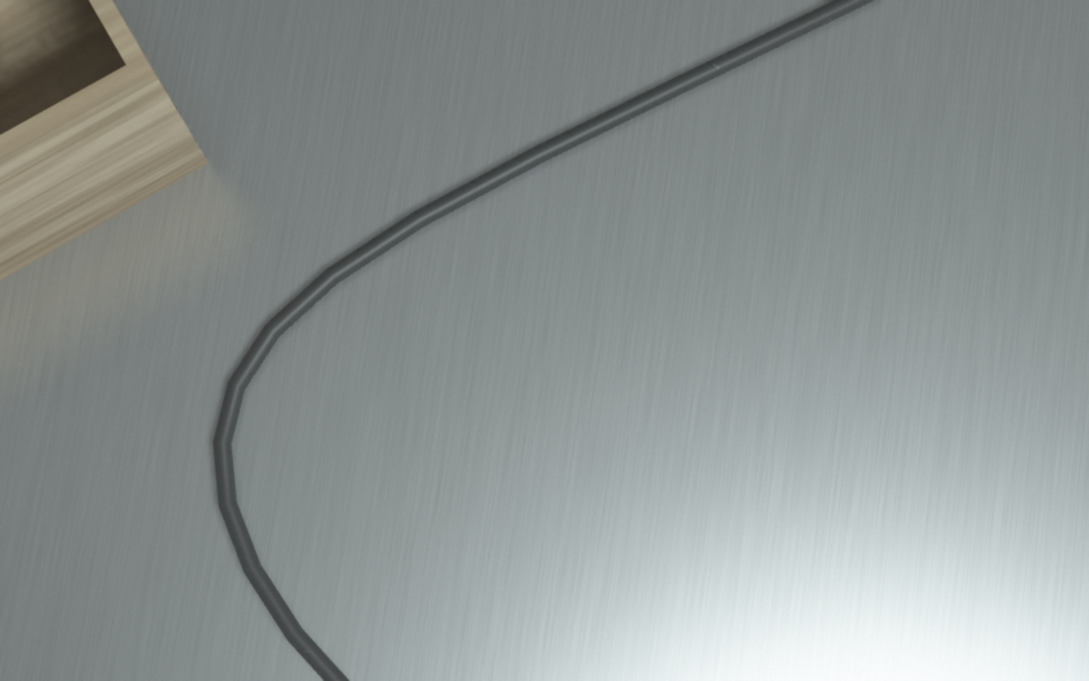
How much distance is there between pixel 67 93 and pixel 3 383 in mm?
87

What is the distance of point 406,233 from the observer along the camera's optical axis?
0.608 m

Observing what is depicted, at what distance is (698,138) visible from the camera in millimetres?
617

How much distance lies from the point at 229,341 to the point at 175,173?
5.1cm

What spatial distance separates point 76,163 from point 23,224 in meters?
0.031

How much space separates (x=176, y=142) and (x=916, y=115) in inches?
8.45

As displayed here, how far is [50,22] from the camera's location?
621 millimetres

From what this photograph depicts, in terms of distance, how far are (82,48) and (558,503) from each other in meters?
0.194

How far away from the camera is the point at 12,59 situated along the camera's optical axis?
24.37 inches

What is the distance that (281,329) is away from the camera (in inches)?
23.73

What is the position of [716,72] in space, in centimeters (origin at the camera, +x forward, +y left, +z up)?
(61.6, -5.0, 7.8)

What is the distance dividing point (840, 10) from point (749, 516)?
0.496 ft

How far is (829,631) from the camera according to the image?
592 millimetres

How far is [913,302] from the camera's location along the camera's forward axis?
1.997 feet

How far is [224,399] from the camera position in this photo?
1.967 feet

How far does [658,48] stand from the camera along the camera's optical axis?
0.622m

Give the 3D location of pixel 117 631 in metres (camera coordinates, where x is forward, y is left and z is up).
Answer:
(0.592, 0.120, -0.082)

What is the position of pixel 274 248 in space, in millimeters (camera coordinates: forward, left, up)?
(612, 79, 27)
